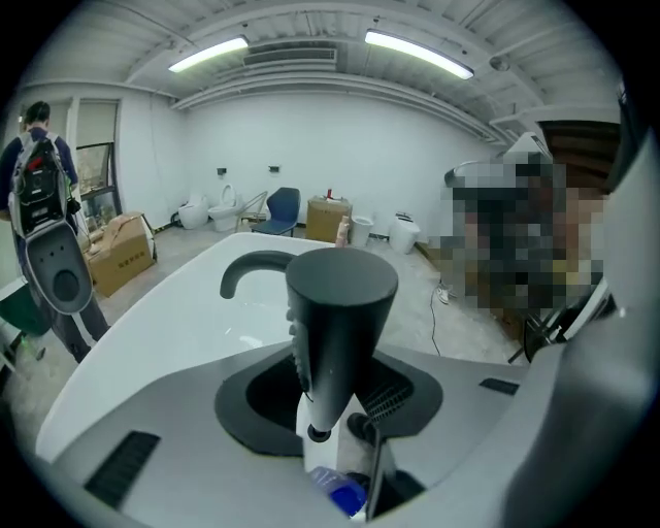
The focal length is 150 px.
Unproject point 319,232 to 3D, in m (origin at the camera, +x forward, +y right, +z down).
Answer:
(2.170, -0.072, -0.481)

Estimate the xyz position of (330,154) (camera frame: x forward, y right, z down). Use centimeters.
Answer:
(223.8, 10.5, -185.9)

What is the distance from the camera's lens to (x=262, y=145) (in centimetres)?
218.9

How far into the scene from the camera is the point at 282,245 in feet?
3.137

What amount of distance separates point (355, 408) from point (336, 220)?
6.511ft

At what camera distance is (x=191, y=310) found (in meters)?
0.574

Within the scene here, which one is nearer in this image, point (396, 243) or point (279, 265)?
point (279, 265)

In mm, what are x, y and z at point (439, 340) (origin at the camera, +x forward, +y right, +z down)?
(1053, 972, 628)

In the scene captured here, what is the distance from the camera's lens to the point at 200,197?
234.3 centimetres

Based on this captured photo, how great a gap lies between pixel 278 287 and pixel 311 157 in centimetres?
235.8

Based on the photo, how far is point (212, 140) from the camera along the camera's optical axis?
207.7 centimetres

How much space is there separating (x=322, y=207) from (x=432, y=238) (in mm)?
2429

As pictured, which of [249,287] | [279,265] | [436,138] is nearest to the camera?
[279,265]

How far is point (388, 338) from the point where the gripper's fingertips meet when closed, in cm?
118.0

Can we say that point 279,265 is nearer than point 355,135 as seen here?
Yes

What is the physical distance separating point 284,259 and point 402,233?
2.593 metres

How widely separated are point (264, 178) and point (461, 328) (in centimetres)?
352.1

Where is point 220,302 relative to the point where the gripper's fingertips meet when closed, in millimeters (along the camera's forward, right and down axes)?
(655, -591, 151)

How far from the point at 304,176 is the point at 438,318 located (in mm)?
2786

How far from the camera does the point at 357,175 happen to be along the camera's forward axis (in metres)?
2.387

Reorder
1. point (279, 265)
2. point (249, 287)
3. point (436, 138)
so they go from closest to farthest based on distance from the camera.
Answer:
point (279, 265), point (249, 287), point (436, 138)

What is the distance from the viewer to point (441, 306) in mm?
1424

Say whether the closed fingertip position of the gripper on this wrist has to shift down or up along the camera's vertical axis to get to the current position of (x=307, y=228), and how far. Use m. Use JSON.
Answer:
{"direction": "up", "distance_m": 0.593}

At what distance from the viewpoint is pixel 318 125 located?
2.004 metres

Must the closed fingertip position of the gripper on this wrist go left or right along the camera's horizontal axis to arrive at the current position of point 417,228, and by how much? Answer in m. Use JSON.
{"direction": "right", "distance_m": 1.552}

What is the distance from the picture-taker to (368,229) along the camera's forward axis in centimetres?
233.7
